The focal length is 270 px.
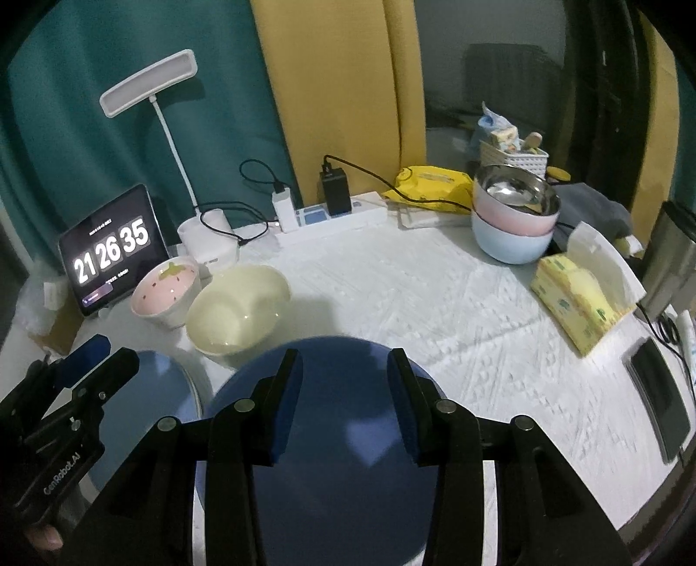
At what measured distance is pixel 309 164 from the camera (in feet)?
1.330

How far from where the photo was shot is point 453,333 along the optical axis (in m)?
0.261

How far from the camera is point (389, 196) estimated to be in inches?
15.83

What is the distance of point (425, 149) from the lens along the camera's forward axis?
1.323 ft

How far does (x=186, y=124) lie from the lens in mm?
313

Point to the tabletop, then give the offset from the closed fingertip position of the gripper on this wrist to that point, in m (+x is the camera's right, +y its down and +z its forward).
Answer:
(435, 305), offset (0.102, -0.012, 0.163)

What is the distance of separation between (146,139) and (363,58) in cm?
37.9

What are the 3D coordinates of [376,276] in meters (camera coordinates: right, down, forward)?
(0.040, -0.010, 0.343)

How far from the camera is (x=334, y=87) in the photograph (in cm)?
30.9

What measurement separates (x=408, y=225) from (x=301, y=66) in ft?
0.948

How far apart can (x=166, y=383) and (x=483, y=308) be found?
0.368 m

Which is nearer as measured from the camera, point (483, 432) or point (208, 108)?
point (483, 432)

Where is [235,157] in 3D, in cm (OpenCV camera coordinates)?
(-18.6, -21.5, 39.4)

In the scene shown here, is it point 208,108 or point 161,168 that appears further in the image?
point 161,168

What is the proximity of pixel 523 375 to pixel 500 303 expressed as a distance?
3.71 inches

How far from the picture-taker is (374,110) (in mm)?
343

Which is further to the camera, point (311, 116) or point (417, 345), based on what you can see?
point (311, 116)

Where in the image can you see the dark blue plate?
(339, 479)

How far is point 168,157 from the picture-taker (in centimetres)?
34.9
